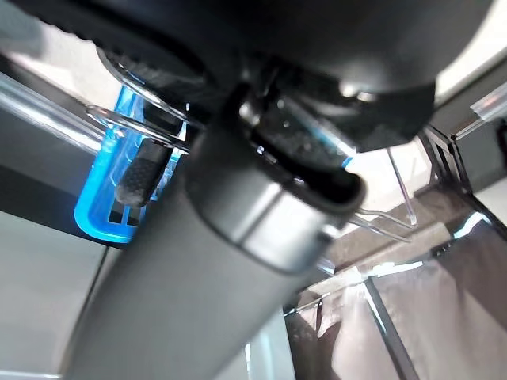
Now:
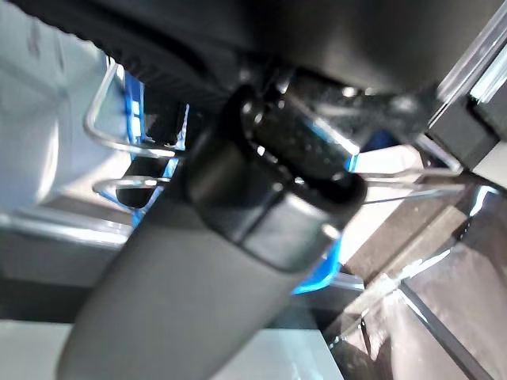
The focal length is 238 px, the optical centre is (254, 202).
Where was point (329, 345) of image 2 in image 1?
[285, 314]
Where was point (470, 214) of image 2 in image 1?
[455, 236]
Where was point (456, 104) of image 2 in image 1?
[491, 123]
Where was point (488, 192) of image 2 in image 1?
[481, 220]
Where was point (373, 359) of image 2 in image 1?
[319, 336]
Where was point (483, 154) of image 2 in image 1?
[490, 182]
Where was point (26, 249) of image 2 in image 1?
[16, 135]
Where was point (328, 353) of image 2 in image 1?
[282, 321]
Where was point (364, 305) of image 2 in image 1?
[327, 289]
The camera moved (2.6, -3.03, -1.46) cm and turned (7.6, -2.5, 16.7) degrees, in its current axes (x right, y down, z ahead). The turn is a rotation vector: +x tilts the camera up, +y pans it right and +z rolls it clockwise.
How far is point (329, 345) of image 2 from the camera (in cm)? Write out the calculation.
In image 1: (285, 314)
Lens distortion: small
Without the rotation = (285, 314) rotated by (-7.6, 2.5, -16.7) degrees = (337, 339)
Shift in x = 337 - 329 = 8 px, too small to triangulate
Estimated depth: about 104.2 cm
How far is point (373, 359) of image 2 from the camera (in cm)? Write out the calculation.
In image 1: (319, 336)
Lens distortion: small
Without the rotation = (319, 336) rotated by (-7.6, 2.5, -16.7) degrees = (381, 354)
Shift in x = 381 - 373 = 8 px, too small to triangulate
Estimated depth: about 99.5 cm
